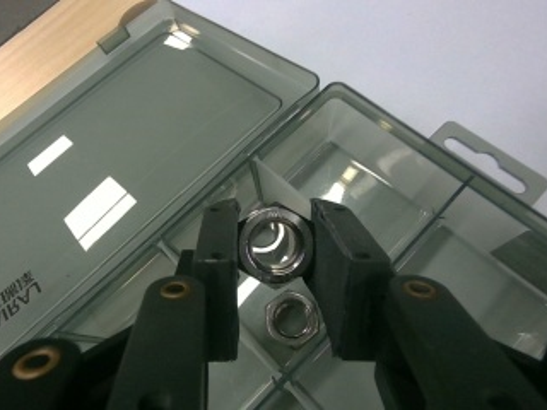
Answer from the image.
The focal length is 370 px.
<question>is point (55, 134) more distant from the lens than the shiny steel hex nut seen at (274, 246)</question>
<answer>yes</answer>
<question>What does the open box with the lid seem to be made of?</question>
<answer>It seems to be made of see-through, grey-tinted plastic.</answer>
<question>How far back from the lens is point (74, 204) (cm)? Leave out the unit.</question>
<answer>18.5</answer>
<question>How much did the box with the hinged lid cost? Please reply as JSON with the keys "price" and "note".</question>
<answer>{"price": null, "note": "The photo doesn't show what the box cost, so I can't tell."}</answer>
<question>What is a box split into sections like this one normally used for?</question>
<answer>It is normally used for storing and sorting small parts.</answer>
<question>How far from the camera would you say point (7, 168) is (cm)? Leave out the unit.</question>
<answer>19.6</answer>
